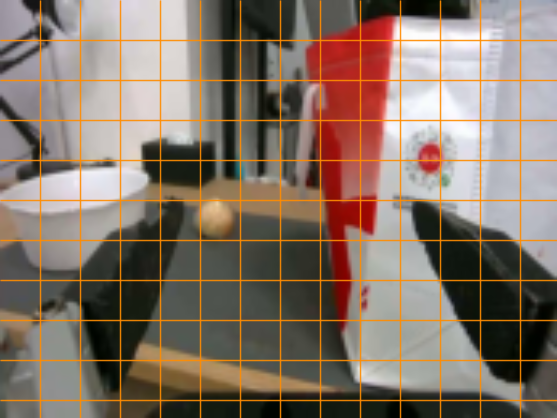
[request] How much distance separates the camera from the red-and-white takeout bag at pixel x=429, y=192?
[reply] ~266 mm
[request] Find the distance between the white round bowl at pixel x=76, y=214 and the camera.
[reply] ~442 mm
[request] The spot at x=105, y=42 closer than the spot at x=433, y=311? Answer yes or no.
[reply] no
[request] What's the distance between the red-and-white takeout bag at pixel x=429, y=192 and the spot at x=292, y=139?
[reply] ~2194 mm
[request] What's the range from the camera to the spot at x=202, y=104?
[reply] ~1040 mm
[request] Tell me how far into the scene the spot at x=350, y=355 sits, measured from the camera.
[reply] ~323 mm
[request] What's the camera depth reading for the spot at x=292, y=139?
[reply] ~2417 mm
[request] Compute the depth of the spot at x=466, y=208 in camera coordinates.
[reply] ~259 mm
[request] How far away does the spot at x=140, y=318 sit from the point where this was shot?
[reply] ~95 mm
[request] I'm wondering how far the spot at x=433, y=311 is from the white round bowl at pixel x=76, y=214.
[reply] ~505 mm
